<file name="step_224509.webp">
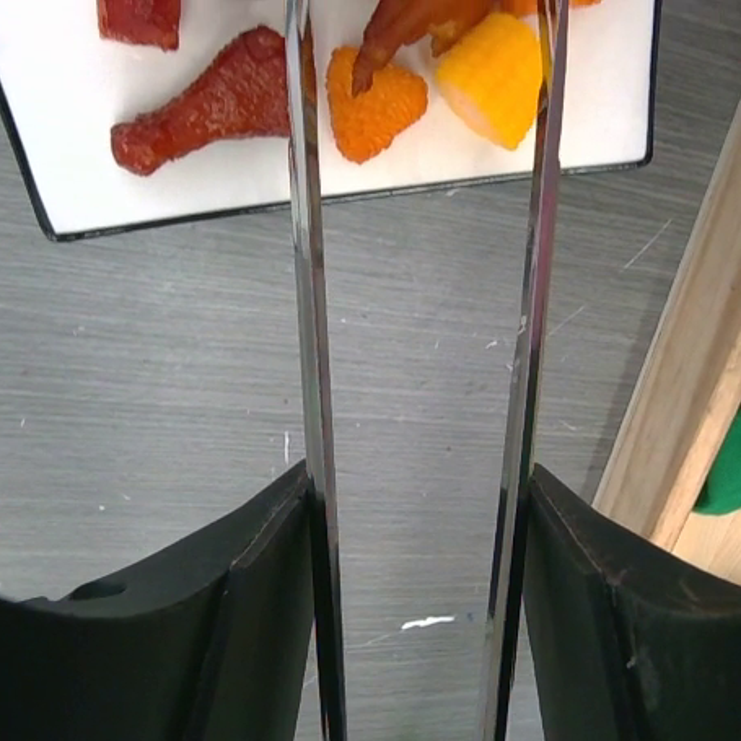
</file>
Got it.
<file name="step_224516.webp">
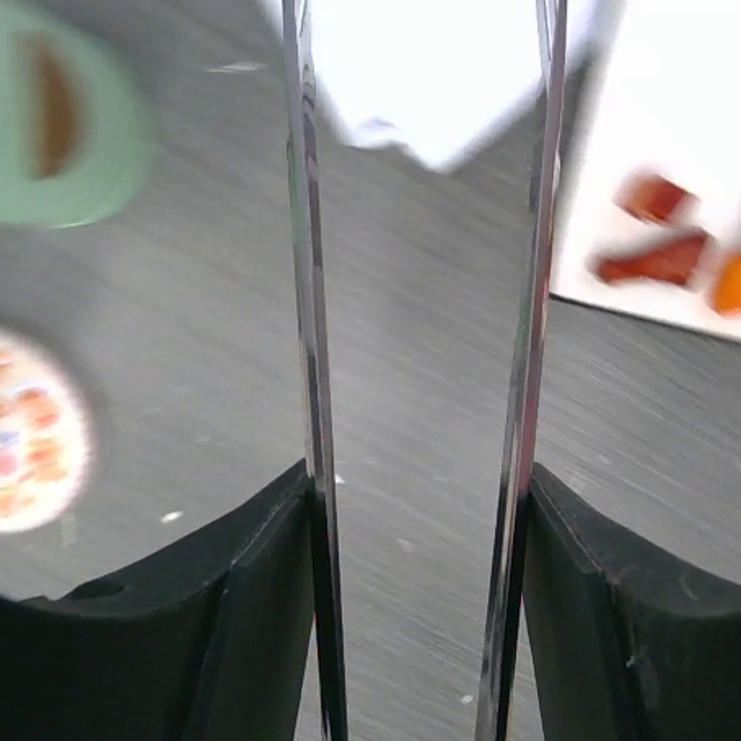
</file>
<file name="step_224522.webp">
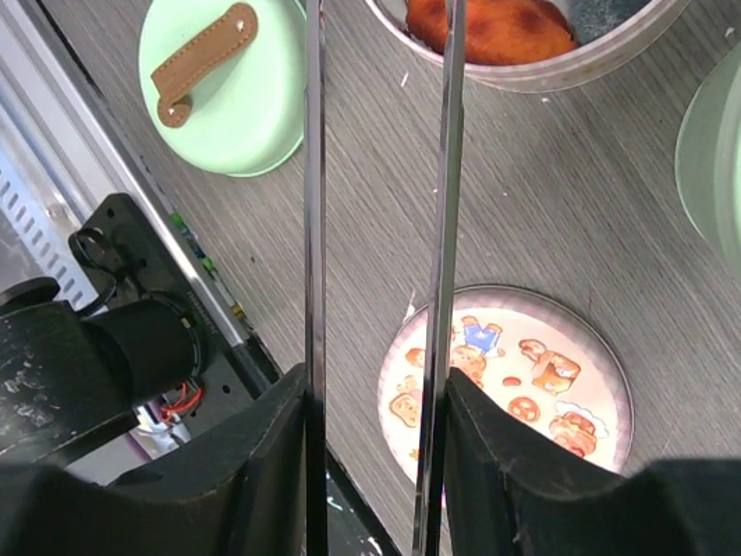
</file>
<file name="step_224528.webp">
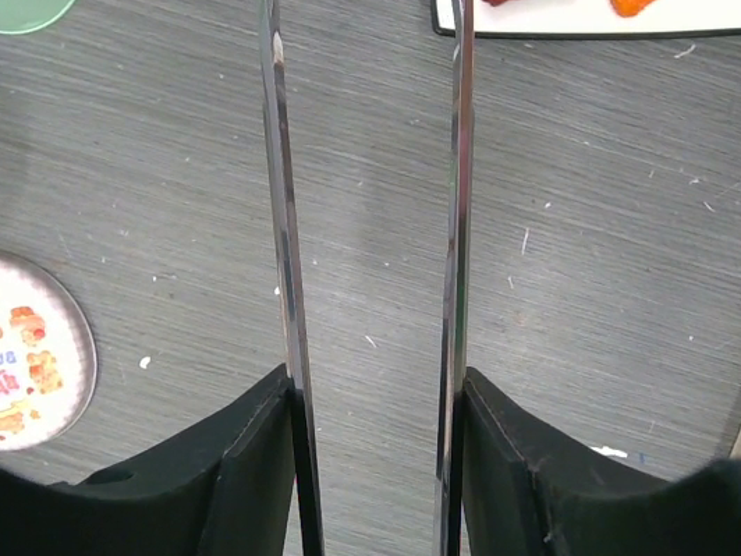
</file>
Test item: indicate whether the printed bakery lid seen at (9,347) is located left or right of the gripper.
Left

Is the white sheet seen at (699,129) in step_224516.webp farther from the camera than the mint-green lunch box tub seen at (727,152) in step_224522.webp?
Yes

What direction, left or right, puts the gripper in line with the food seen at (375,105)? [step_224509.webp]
Left

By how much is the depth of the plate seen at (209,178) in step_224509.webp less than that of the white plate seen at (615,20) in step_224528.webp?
3.2 inches

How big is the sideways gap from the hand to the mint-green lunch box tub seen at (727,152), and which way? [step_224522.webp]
Right 2.6 inches

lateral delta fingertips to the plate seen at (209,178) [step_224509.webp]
Left 2.8 inches

